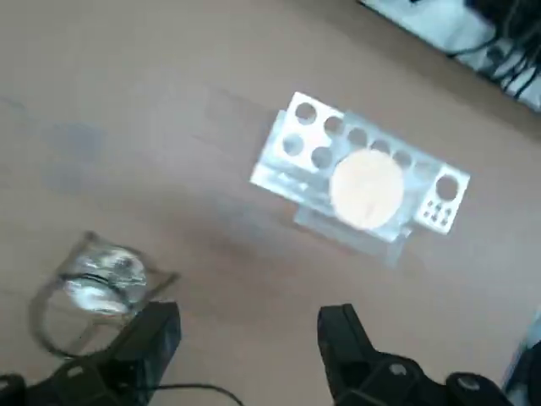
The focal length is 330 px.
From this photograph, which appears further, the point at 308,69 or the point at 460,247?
the point at 460,247

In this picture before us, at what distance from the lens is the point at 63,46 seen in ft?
1.23

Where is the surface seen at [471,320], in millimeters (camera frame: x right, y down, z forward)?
(304, 175, 498)

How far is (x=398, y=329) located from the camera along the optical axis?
47.9 centimetres

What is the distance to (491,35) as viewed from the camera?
0.47m

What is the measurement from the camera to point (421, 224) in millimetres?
469

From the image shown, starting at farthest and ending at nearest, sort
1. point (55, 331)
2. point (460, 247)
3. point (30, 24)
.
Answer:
1. point (460, 247)
2. point (55, 331)
3. point (30, 24)

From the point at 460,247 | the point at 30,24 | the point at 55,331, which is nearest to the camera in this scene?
the point at 30,24

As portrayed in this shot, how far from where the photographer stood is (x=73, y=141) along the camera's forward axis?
0.38 meters

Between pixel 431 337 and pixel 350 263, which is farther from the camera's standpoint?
pixel 431 337

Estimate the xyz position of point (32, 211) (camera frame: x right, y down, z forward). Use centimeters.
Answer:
(-28.6, 0.6, 38.5)

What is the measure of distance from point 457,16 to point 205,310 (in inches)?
21.22

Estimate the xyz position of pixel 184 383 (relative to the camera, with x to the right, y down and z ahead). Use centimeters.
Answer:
(-11.8, 23.7, 43.4)

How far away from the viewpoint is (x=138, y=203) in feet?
1.32

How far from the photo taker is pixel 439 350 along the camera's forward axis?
0.49m

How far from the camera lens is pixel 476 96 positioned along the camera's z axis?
1.522 feet

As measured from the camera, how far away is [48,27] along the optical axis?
36.9cm

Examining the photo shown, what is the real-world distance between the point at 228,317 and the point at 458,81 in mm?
457

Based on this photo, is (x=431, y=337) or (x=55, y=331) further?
(x=431, y=337)

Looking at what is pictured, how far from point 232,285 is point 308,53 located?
1.042ft

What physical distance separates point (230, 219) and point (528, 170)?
45.1 centimetres

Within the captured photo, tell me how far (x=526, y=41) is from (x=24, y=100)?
2.095 ft

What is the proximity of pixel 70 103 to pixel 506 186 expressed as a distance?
1.979ft
